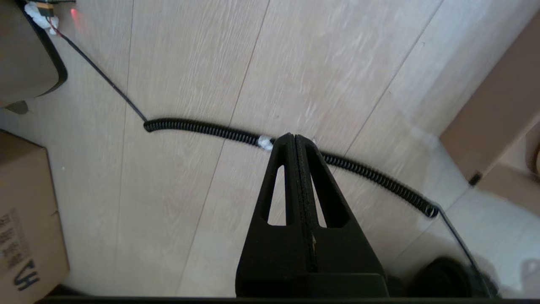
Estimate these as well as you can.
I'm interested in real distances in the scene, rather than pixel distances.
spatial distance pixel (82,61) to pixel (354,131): 20.4 in.
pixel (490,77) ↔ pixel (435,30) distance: 3.7 in.
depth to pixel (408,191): 15.7 in.
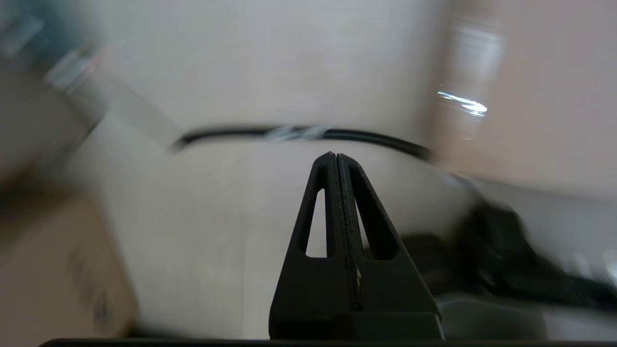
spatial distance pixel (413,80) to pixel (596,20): 9.1 in.
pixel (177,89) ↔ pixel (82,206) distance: 18.7 in.
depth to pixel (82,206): 32.9 in.
